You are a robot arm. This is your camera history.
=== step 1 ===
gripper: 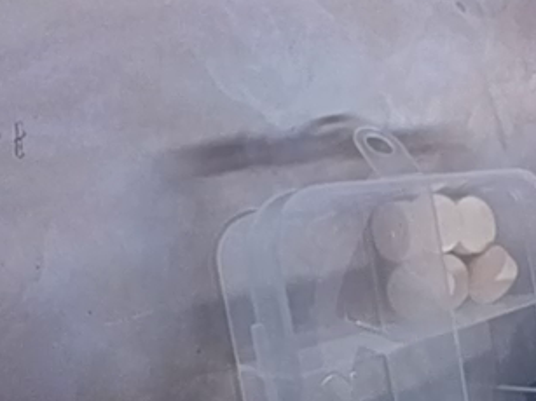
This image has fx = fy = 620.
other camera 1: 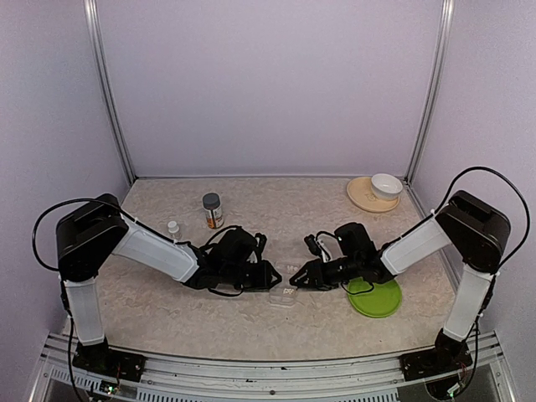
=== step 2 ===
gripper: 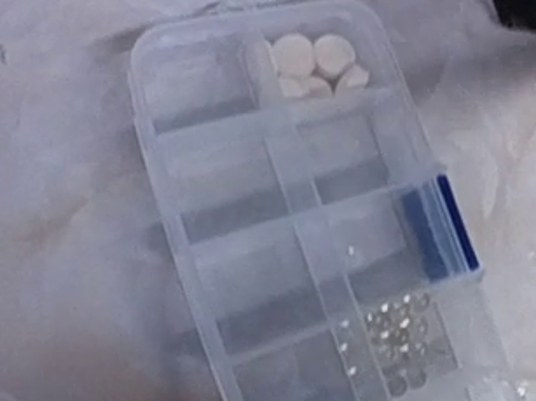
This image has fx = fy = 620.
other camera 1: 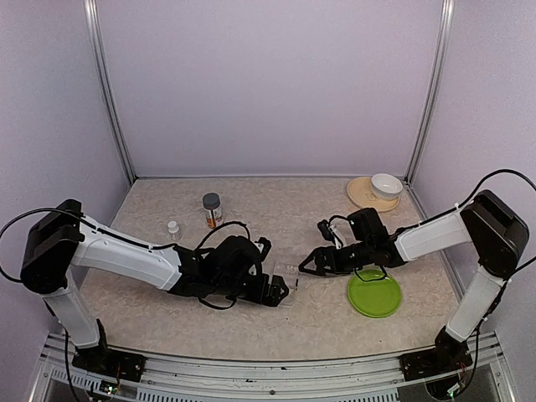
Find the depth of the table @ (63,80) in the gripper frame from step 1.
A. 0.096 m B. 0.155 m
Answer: A
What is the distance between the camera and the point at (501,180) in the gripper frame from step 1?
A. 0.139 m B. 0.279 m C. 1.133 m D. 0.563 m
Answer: A
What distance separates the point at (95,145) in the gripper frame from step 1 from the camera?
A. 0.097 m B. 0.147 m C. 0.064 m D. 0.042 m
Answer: A
